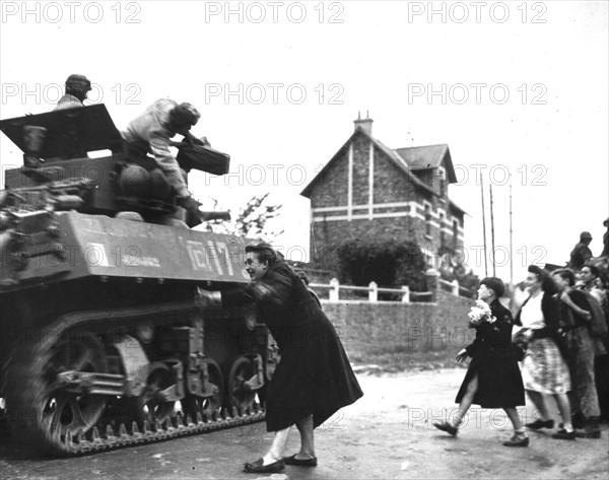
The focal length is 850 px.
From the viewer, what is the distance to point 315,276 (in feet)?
104

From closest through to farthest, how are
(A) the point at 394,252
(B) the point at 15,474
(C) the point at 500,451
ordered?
(B) the point at 15,474 → (C) the point at 500,451 → (A) the point at 394,252

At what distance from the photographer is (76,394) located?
6969 millimetres

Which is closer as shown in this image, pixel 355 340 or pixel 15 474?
pixel 15 474

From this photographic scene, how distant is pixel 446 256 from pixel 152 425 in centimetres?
3580

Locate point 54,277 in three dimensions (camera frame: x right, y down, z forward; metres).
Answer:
(-1.96, 0.29, 6.62)

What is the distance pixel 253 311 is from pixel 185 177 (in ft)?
5.43

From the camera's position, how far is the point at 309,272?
30.5m

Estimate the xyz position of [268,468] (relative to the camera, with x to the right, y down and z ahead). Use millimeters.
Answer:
(-256, 1625, 6023)

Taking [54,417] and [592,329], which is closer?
[54,417]

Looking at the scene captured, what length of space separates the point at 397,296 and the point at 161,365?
76.2 feet

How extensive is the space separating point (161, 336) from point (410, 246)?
89.5 ft

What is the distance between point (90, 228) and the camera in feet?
22.7

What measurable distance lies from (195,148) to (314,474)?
425 cm

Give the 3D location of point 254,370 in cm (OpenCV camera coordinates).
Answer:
(-56, 146, 941)

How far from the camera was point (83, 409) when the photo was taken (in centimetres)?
736

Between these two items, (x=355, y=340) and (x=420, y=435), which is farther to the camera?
(x=355, y=340)

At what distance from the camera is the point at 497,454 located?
285 inches

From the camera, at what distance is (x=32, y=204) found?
6816mm

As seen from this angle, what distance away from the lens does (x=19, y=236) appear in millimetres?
6656

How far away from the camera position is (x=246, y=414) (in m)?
9.09

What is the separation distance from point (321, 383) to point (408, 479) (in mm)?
946

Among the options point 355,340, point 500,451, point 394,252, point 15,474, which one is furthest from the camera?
point 394,252
